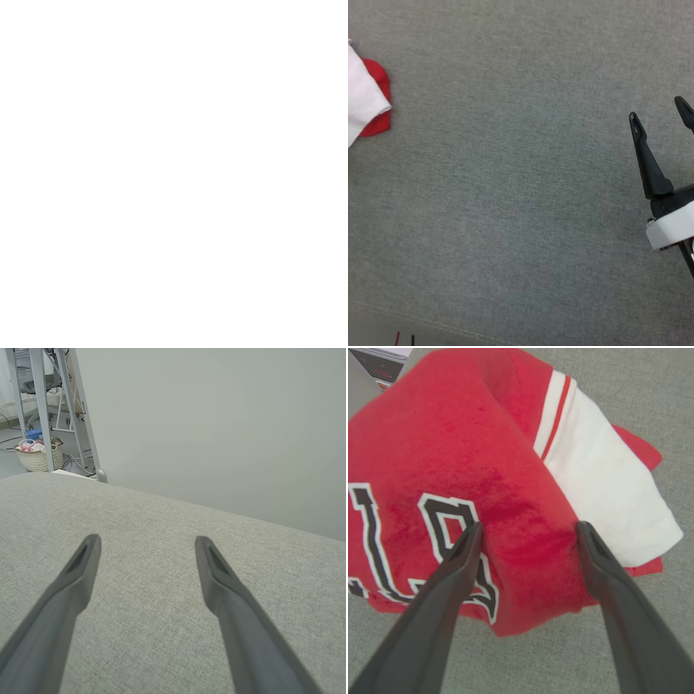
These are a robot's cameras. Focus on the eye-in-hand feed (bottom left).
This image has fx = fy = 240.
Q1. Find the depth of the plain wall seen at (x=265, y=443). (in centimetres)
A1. Somewhere near 46.0 centimetres.

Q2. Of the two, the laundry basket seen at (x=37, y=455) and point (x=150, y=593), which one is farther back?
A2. The laundry basket seen at (x=37, y=455) is deeper.

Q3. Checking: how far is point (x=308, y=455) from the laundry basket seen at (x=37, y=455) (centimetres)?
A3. About 135.6 centimetres.

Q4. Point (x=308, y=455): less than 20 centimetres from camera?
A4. Nope

